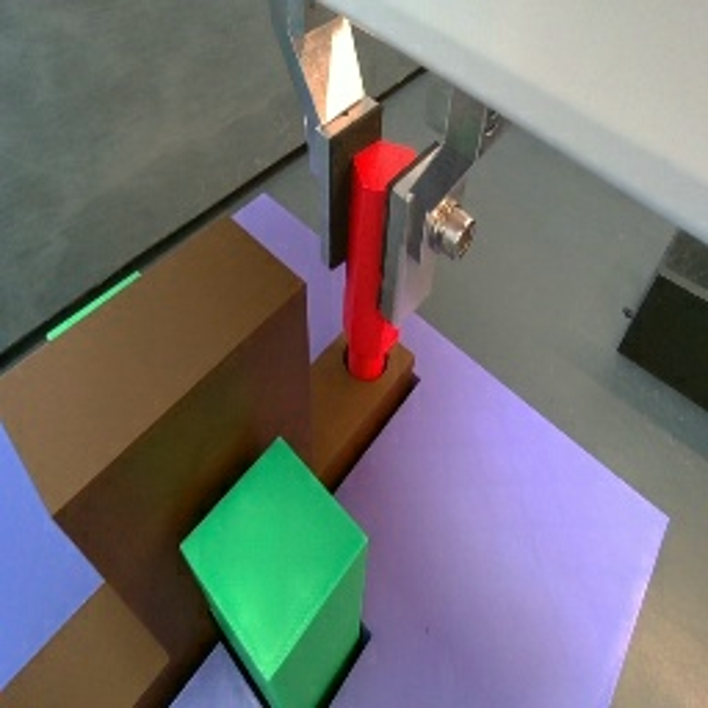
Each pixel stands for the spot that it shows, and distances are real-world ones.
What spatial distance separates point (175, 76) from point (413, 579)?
1.021 feet

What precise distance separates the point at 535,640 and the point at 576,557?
0.094 ft

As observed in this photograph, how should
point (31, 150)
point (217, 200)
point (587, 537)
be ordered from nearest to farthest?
point (587, 537) < point (31, 150) < point (217, 200)

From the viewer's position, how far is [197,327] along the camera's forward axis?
9.2 centimetres

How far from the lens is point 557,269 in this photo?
31.0cm

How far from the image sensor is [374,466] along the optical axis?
6.58 inches

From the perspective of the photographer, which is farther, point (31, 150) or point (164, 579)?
point (31, 150)

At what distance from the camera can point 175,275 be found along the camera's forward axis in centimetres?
10.0

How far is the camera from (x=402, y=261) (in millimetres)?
121

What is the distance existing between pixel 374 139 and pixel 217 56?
10.10 inches

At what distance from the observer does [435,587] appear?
0.473ft

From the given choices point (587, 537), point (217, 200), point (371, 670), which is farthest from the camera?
point (217, 200)

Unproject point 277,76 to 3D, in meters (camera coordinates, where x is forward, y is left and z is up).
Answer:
(0.366, 0.057, 0.179)

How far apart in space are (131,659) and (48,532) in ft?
0.187

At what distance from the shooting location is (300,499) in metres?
0.102

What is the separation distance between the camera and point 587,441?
23.8 cm

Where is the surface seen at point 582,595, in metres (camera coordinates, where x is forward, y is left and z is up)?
(0.143, -0.079, -0.060)

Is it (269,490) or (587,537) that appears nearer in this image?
(269,490)

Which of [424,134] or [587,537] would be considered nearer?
[587,537]

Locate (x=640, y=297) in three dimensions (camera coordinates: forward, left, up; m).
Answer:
(0.297, -0.204, 0.031)

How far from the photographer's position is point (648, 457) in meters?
0.233

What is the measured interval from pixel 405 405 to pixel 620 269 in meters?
0.226

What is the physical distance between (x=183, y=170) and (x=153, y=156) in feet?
0.071
